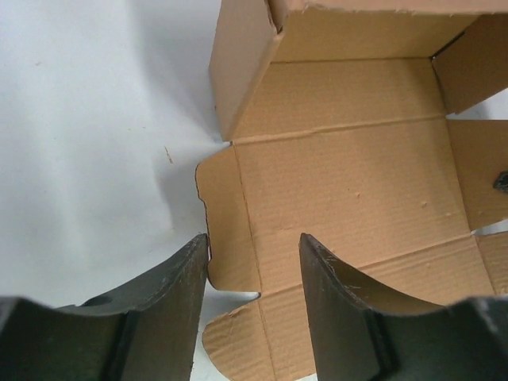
do i go right to grab the box near column 348, row 175?
Answer:
yes
tcp to the box near column 348, row 175 along the approach axis, how far
(in centimeters)
Answer:
6.0
